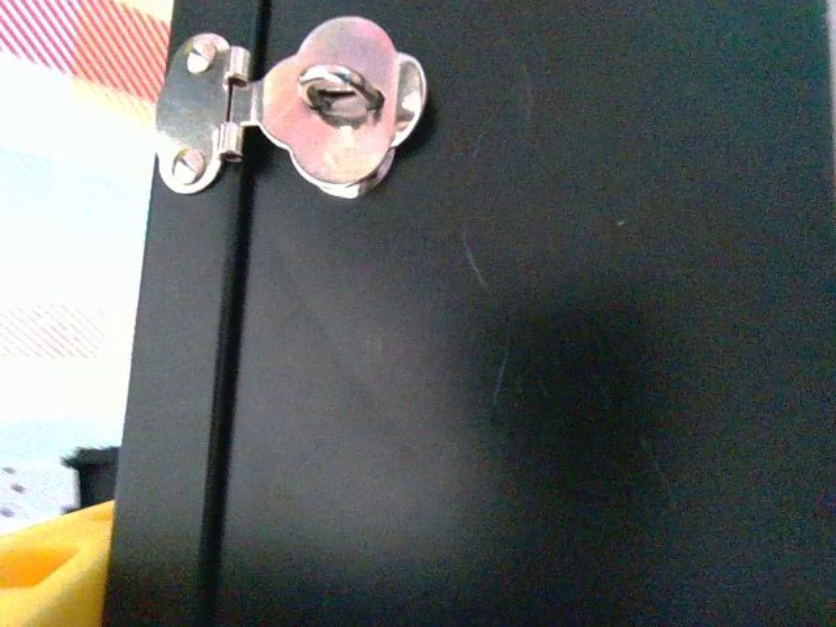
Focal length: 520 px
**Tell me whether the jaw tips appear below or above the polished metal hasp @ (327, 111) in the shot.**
below

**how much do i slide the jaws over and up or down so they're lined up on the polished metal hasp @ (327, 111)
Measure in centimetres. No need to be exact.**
left: 1 centimetre, up: 7 centimetres

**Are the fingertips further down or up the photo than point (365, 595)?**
up

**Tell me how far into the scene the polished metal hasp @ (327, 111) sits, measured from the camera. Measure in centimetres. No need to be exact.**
7 centimetres

